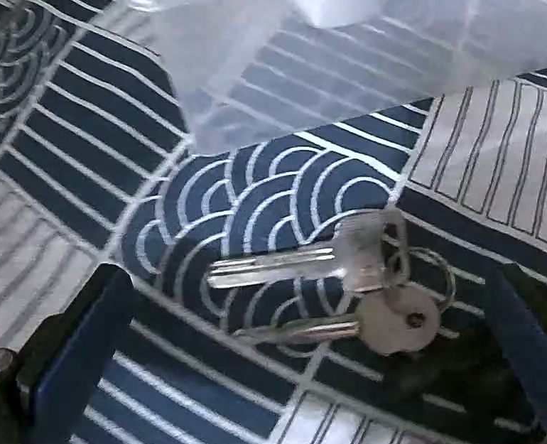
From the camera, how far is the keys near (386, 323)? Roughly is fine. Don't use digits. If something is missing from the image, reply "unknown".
Twelve centimetres
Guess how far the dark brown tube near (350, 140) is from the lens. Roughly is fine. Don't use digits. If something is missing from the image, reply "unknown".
unknown
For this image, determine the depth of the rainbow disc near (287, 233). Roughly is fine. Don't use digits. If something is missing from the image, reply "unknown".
unknown
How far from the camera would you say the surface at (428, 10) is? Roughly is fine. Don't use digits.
Ten centimetres
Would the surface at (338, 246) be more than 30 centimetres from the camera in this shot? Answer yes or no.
No
